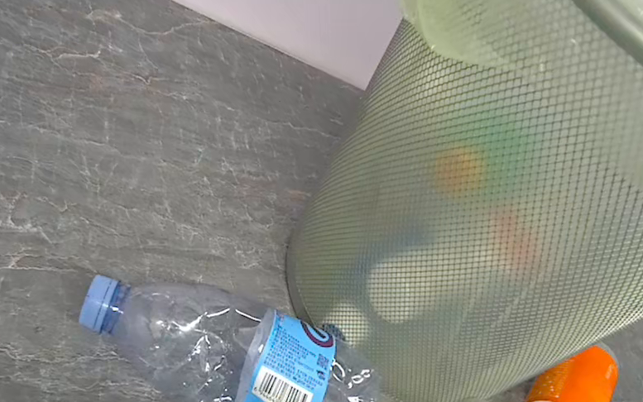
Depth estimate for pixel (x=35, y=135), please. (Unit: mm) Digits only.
430
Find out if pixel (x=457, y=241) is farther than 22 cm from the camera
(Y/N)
Y.
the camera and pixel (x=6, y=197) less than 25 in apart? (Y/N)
Y.
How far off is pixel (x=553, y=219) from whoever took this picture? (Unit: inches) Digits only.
11.0
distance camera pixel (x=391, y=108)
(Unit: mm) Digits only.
338
